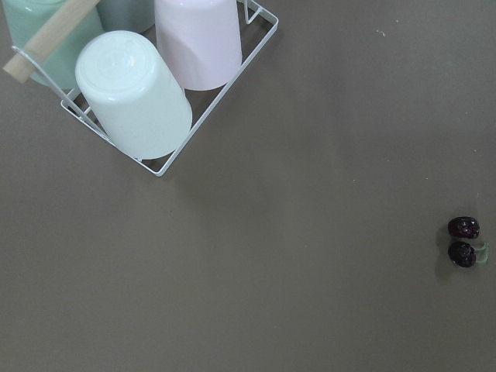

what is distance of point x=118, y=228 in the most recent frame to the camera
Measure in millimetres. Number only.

378

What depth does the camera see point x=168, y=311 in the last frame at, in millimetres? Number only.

367

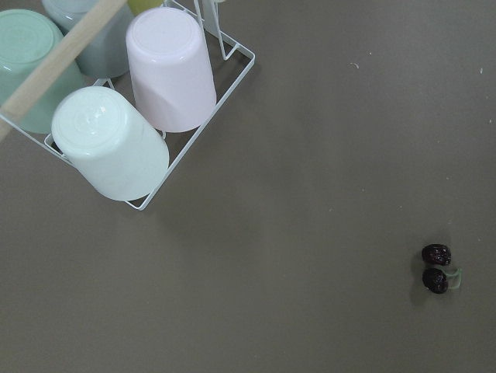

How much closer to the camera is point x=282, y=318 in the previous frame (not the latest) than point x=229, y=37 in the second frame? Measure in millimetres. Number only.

65

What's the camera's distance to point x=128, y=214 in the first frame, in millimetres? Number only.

381

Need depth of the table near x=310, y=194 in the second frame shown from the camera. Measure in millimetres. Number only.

417

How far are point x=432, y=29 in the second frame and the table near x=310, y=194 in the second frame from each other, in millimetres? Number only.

278

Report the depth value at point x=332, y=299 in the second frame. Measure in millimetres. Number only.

397

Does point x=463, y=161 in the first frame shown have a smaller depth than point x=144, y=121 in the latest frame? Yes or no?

no

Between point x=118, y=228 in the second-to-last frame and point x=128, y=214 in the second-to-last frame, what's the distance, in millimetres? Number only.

18

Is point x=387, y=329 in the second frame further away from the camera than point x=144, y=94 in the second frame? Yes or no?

yes

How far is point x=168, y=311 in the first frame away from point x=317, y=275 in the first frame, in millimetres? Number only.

157

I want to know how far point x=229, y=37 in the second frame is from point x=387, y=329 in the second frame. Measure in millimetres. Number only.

382

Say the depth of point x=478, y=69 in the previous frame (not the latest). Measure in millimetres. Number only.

434

